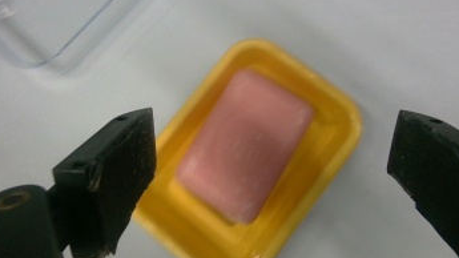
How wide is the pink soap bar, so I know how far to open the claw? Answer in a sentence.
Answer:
The width across the pink soap bar works out to 5.0 cm.
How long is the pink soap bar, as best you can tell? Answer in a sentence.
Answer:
Judging from the image, the pink soap bar is about 7.6 cm long.
